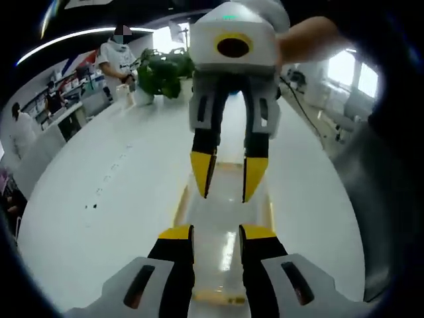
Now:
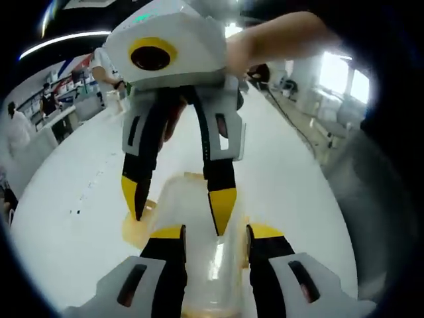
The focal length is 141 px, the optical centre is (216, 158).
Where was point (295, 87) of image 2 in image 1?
[302, 79]
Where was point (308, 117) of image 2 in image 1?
[316, 109]
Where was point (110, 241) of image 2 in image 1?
[132, 233]
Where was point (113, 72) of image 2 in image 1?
[121, 66]
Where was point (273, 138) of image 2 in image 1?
[286, 130]
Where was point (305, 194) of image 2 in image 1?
[317, 184]
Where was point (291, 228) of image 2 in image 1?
[306, 216]
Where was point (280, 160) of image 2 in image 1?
[294, 151]
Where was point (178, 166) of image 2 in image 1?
hidden
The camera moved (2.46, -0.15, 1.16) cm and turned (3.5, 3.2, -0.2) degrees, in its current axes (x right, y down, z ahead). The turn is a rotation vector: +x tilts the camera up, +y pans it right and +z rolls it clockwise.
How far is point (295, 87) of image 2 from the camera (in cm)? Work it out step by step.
Match in image 1: (302, 79)
Lens distortion: too large to triangulate
Depth by eye ≈ 311.6 cm
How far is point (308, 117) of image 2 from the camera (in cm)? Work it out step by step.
Match in image 1: (316, 109)
Lens distortion: too large to triangulate
Depth by eye ≈ 291.1 cm
